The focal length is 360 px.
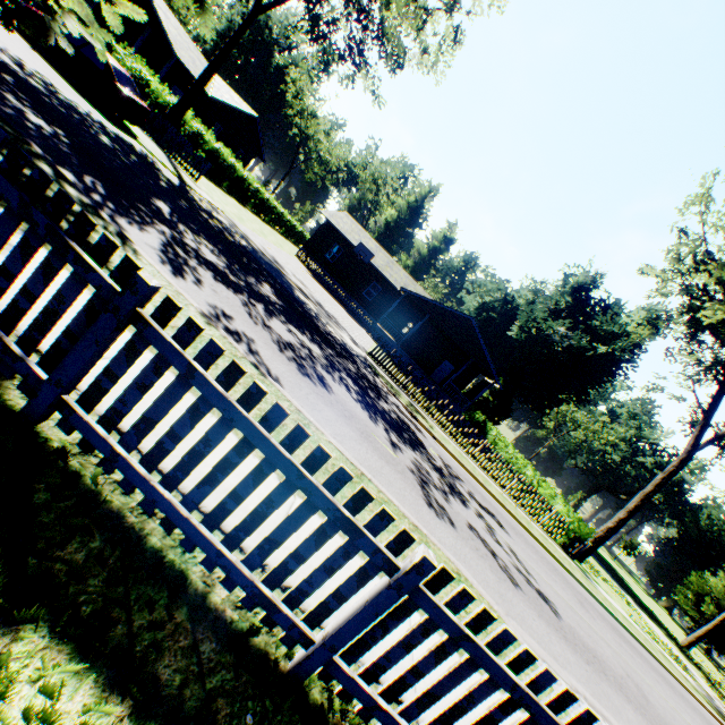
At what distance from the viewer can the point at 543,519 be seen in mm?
18594

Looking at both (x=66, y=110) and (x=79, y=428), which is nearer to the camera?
(x=79, y=428)

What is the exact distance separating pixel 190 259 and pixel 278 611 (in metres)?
7.52

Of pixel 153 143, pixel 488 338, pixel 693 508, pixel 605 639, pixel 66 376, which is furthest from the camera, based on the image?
pixel 693 508

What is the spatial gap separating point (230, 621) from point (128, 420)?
67.5 inches

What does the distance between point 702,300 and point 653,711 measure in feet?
64.6

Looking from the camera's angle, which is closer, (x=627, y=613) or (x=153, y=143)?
(x=153, y=143)

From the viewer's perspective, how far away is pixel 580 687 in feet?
20.6

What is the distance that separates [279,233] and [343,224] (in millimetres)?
10790

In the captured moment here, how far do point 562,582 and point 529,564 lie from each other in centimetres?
305

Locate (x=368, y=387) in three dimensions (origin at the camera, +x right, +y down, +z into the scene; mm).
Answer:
(211, 865, 12297)

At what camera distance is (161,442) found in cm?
244

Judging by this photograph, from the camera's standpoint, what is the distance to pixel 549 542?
17.0 meters

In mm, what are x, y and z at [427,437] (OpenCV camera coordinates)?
(2495, 2885, 13883)

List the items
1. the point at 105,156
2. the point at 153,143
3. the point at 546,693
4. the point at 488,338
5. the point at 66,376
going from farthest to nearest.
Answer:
1. the point at 488,338
2. the point at 153,143
3. the point at 105,156
4. the point at 546,693
5. the point at 66,376

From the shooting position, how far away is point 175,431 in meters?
2.42

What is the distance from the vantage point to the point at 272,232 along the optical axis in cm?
3438

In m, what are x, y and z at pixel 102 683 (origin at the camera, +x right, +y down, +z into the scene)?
(-1.25, 1.54, 1.74)

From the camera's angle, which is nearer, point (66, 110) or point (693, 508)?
point (66, 110)

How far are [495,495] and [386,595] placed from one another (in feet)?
47.3

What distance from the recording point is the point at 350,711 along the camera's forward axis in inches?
102

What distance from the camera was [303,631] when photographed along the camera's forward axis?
247 centimetres

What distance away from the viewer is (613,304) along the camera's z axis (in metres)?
42.0
